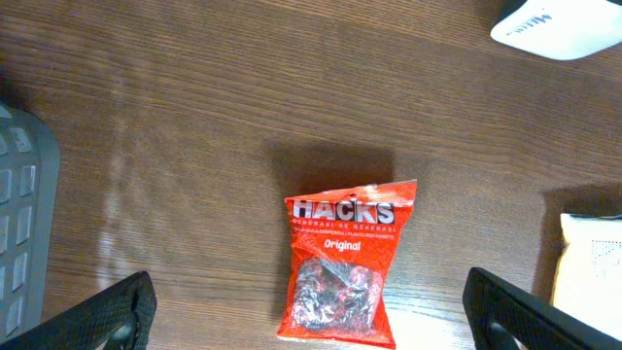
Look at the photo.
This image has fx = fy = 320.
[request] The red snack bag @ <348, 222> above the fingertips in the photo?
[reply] yes
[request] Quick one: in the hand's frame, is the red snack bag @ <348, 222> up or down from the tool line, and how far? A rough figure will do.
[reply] down 8 centimetres
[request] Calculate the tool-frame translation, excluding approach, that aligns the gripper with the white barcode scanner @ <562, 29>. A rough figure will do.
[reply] right 20 centimetres; up 7 centimetres
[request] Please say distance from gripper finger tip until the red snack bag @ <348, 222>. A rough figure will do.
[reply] 18 centimetres
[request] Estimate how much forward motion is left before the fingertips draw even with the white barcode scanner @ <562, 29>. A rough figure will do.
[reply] 20 centimetres
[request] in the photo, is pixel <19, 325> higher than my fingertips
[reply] no
